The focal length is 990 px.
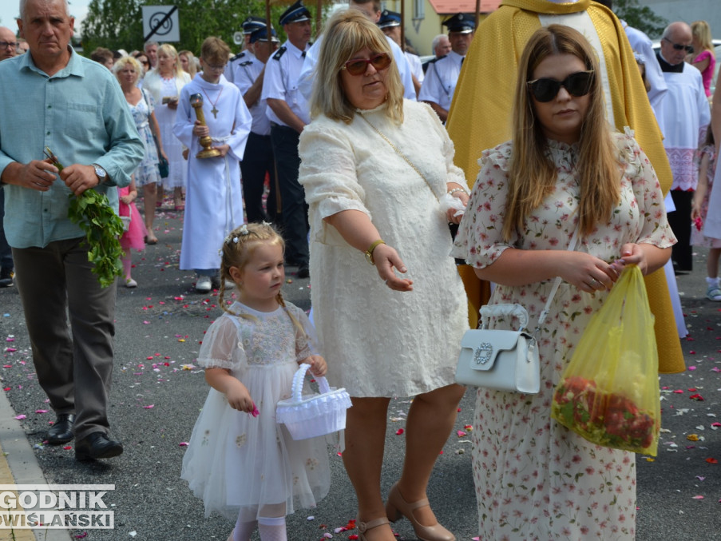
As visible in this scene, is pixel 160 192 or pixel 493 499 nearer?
pixel 493 499

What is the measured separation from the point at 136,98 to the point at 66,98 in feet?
23.3

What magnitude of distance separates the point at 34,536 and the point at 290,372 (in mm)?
1285

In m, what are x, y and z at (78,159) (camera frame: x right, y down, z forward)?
(-1.38, -0.55, 4.84)

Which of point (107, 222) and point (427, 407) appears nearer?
point (427, 407)

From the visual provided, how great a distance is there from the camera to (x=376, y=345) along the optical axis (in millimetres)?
3742

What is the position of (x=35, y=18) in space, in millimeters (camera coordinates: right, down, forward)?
(-1539, -1191, 4666)

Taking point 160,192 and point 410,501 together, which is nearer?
point 410,501

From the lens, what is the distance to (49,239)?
4834 millimetres

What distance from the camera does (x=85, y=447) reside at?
481 cm

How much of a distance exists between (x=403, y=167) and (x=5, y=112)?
2.16 metres

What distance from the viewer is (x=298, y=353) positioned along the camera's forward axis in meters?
3.77

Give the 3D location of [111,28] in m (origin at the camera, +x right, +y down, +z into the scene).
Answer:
(-9.76, -9.47, 38.59)

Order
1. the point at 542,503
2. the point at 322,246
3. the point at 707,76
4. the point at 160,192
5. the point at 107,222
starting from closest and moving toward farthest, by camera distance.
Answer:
1. the point at 542,503
2. the point at 322,246
3. the point at 107,222
4. the point at 707,76
5. the point at 160,192

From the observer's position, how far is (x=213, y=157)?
31.2 ft

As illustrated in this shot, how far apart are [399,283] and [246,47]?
10.4m

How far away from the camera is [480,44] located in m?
4.10

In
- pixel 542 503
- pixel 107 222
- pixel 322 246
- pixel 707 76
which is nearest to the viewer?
pixel 542 503

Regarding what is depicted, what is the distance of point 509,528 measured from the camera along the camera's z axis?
10.2ft

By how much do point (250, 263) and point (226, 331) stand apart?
27cm

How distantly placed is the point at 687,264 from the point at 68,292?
22.7 ft

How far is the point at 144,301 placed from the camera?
9.04 metres

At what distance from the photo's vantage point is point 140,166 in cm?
1180
